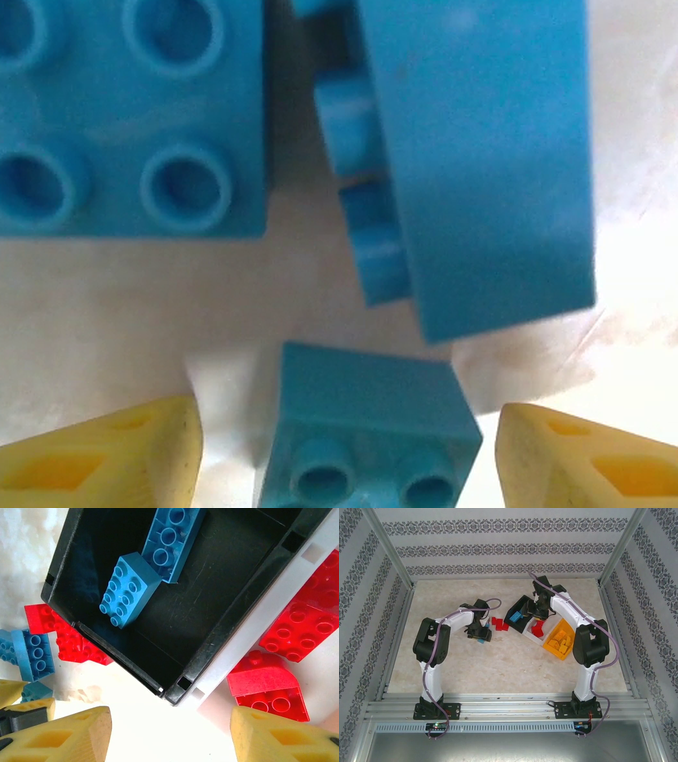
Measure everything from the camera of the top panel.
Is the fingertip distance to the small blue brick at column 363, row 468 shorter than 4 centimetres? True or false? True.
